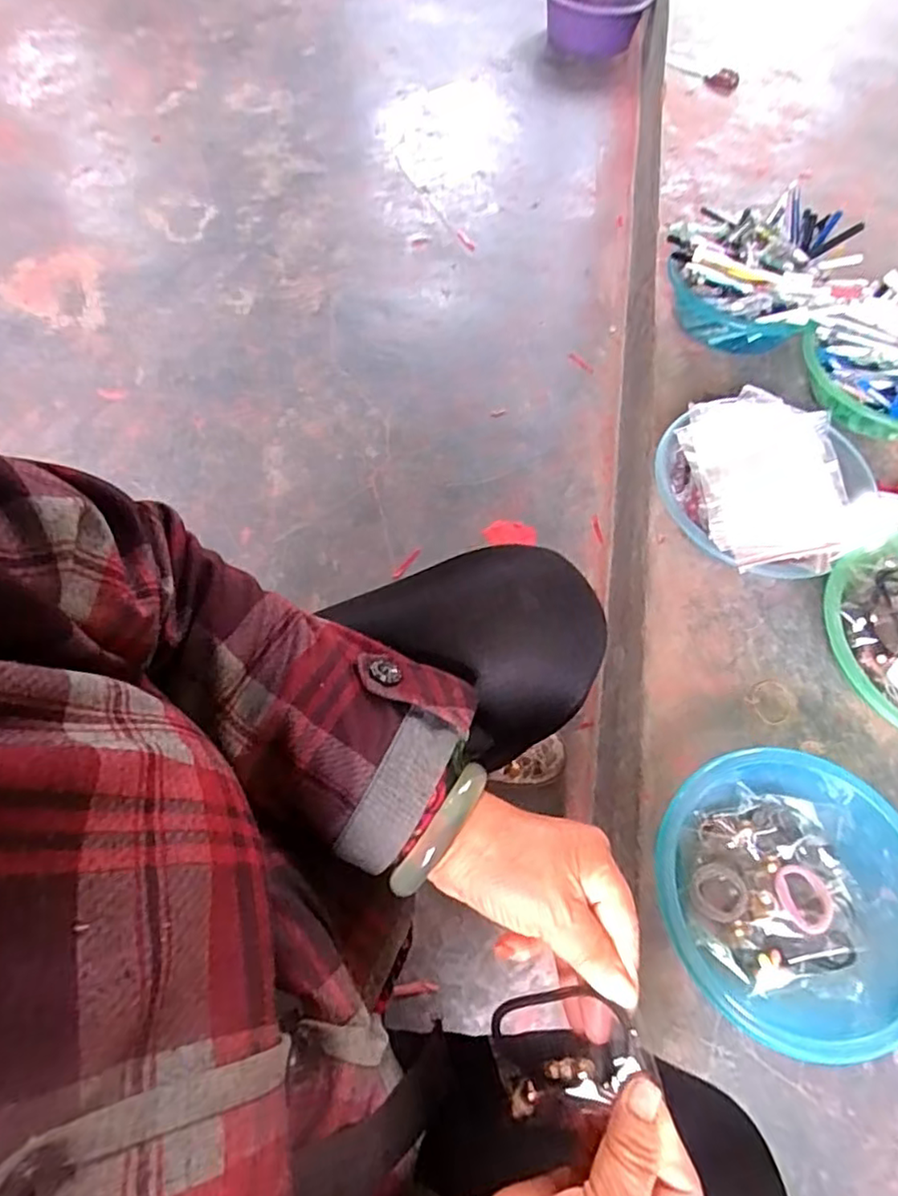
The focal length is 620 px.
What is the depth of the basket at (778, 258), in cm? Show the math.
Edges: (668, 259), (862, 258)
Physical size ≈ 26.2 cm
Size in pixels = √((862 - 668)² + (259 - 258)²) = 194 px
Distance from the camera = focal length × physical size / size in pixels = 620 × 26.2 / 194 = 83.7 cm
